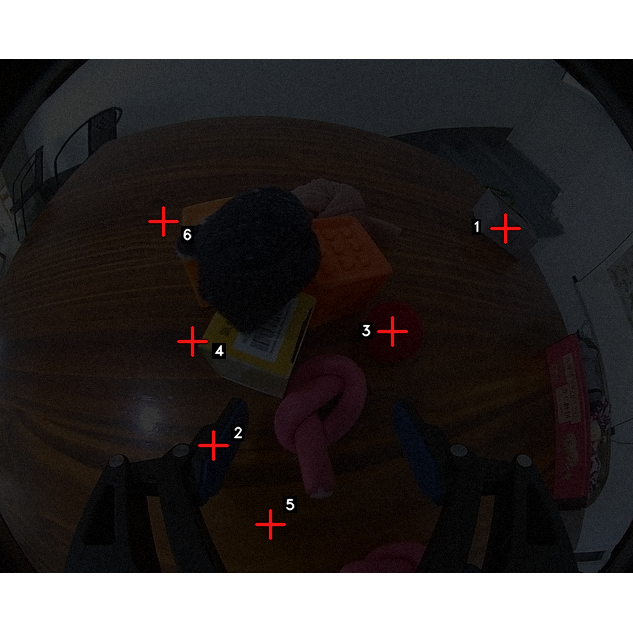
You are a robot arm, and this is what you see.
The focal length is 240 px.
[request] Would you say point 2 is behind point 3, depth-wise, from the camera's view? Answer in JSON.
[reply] {"result": false}
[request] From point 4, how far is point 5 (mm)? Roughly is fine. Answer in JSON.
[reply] {"result_mm": 128}
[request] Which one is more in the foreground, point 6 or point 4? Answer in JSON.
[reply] {"result": "point 4"}
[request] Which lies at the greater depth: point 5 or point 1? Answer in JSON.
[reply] {"result": "point 1"}
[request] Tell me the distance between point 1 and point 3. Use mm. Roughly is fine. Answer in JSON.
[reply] {"result_mm": 329}
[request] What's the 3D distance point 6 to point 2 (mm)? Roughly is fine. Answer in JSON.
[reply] {"result_mm": 219}
